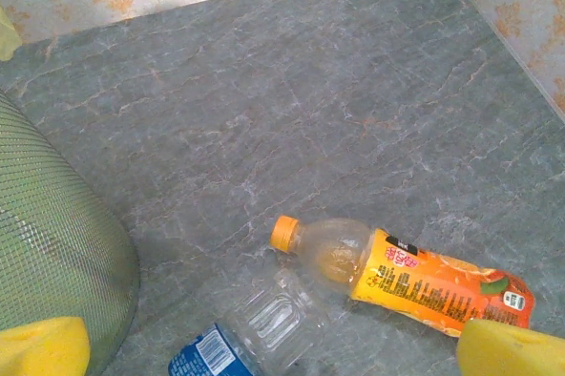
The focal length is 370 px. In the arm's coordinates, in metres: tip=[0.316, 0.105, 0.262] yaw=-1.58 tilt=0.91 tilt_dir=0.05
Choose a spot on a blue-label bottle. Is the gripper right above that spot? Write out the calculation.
Blue-label bottle: pixel (216, 375)
Spot straight below the gripper: (296, 361)
Offset right in the picture ≈ -0.056 m
Offset up in the picture ≈ -0.010 m
Picture right, in the arm's axes = (cos(yaw), sin(yaw)) = (cos(-1.58), sin(-1.58)) = (-0.009, -1.000)
Picture up, in the arm's axes = (-sin(yaw), cos(yaw)) = (1.000, -0.009)
Move = offset right × picture right + offset up × picture up = -0.056 × (-0.009, -1.000) + (-0.010) × (1.000, -0.009) = (-0.009, 0.056) m
Target = tip + move = (0.316, 0.105) + (-0.009, 0.056) = (0.307, 0.161) m
Distance to move = √((-0.009)² + 0.056²) = 0.057 m
Lined up (within 0.02 m)? 0.057 ≥ 0.02, so no
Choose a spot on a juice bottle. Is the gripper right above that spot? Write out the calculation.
Juice bottle: pixel (407, 275)
Spot straight below the gripper: (296, 361)
Offset right in the picture ≈ 0.087 m
Offset up in the picture ≈ 0.059 m
Picture right, in the arm's axes = (cos(yaw), sin(yaw)) = (cos(-1.58), sin(-1.58)) = (-0.009, -1.000)
Picture up, in the arm's axes = (-sin(yaw), cos(yaw)) = (1.000, -0.009)
Move = offset right × picture right + offset up × picture up = 0.087 × (-0.009, -1.000) + 0.059 × (1.000, -0.009) = (0.058, -0.088) m
Target = tip + move = (0.316, 0.105) + (0.058, -0.088) = (0.374, 0.017) m
Distance to move = √(0.058² + (-0.088)²) = 0.105 m
Lined up (within 0.02 m)? 0.105 ≥ 0.02, so no
